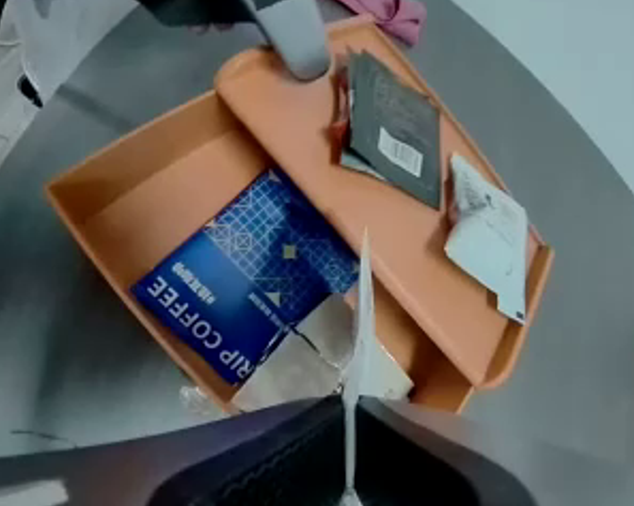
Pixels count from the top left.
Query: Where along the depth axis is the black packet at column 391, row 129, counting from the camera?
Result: 181 mm.
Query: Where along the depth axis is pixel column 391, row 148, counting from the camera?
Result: 178 mm.
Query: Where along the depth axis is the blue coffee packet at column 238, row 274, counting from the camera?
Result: 191 mm.
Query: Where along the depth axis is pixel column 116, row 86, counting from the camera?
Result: 199 mm.
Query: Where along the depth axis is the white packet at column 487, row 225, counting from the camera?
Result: 177 mm.
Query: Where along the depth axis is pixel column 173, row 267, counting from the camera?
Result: 177 mm.
